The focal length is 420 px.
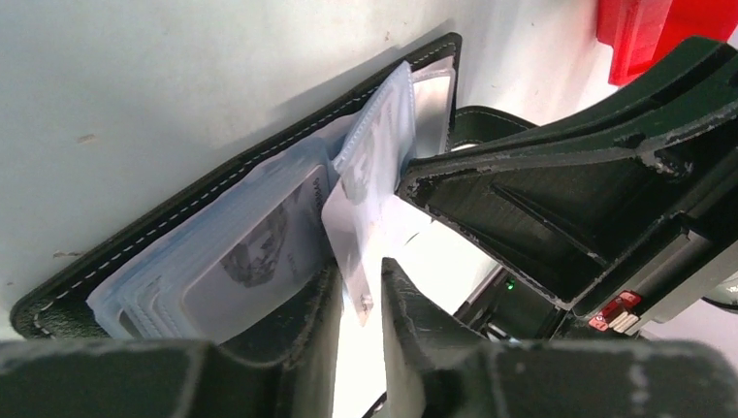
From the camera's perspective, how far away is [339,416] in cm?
28.4

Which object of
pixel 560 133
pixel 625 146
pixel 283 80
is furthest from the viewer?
pixel 560 133

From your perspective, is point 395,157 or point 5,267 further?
point 395,157

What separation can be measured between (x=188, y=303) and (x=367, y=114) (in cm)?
7.3

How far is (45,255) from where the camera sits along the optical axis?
0.272 ft

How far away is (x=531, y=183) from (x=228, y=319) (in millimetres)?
114

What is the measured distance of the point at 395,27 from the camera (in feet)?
0.441

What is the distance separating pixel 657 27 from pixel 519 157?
0.647 feet

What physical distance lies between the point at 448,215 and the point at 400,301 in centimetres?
7.3

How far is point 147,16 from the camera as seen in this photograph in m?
0.078

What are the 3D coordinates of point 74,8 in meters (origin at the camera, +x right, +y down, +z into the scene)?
(-0.049, -0.033, 0.068)

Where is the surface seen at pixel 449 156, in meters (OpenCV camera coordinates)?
(0.031, -0.020, 0.161)

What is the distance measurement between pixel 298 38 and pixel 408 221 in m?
0.107

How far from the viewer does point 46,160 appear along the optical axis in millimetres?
75

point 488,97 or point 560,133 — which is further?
point 488,97

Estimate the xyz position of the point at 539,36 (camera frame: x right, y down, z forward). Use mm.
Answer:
(96, -97, 236)

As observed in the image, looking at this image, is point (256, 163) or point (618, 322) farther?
point (618, 322)

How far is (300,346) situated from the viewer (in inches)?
2.85

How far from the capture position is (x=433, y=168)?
159 millimetres

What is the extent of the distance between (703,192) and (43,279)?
181 mm

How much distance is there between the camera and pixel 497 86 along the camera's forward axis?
0.222 metres

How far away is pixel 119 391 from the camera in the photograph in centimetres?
3.1

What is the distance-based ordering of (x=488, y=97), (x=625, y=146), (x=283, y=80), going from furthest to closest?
(x=488, y=97)
(x=625, y=146)
(x=283, y=80)
